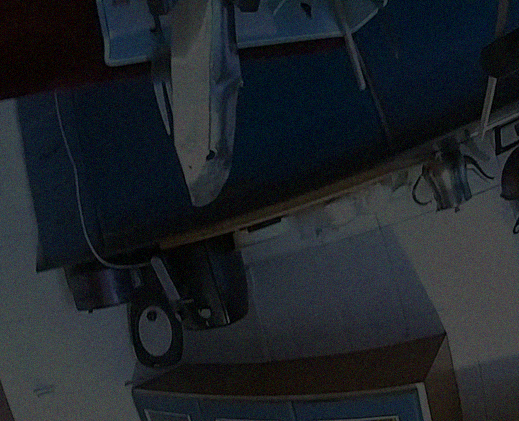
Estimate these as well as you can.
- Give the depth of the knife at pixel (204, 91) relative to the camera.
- 12.2 cm
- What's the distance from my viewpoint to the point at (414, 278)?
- 124.7 cm
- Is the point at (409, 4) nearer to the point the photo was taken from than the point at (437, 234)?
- yes
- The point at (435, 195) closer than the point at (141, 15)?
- no
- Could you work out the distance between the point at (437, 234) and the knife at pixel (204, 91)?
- 119.8 cm
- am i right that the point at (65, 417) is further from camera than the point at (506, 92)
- yes
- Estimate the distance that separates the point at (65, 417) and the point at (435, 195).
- 138.8 cm
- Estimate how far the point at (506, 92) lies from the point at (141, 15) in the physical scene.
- 59.1 cm
